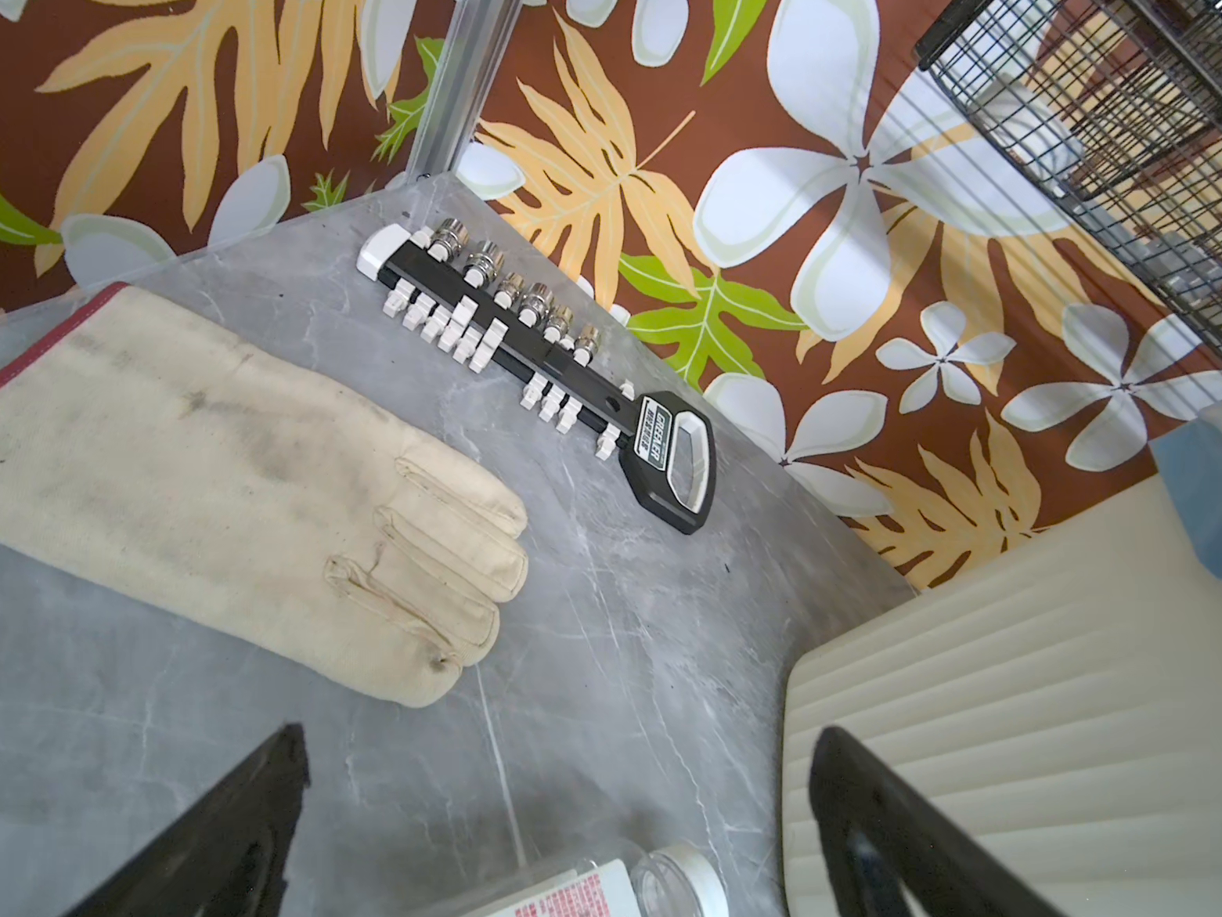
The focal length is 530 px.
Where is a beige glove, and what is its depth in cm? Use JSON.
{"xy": [196, 489], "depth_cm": 23.5}
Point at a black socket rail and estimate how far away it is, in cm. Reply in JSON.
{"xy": [538, 356], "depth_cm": 40.6}
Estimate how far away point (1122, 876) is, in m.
0.176
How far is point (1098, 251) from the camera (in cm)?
38.9
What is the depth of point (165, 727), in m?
0.199
